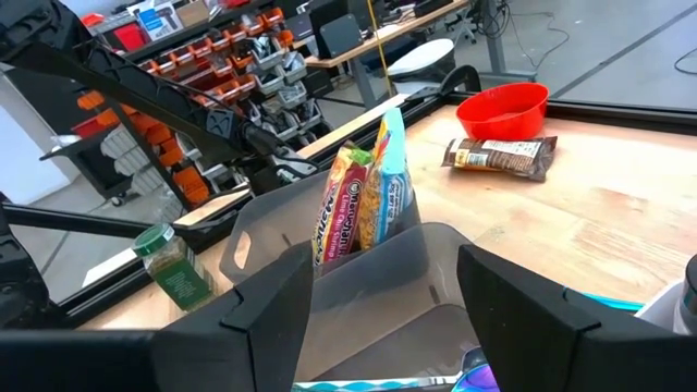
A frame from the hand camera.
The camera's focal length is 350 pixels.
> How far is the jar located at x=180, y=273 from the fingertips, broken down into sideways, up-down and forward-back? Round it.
Left by 8 inches / down by 6 inches / forward by 10 inches
